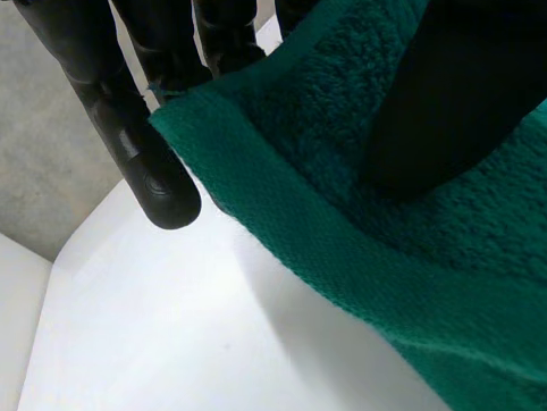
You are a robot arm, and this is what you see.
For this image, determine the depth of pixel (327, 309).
about 182 millimetres
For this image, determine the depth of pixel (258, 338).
about 200 millimetres
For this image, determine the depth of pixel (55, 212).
about 608 millimetres
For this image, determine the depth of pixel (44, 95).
about 554 millimetres
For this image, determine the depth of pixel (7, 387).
about 379 millimetres
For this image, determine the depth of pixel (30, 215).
about 599 millimetres
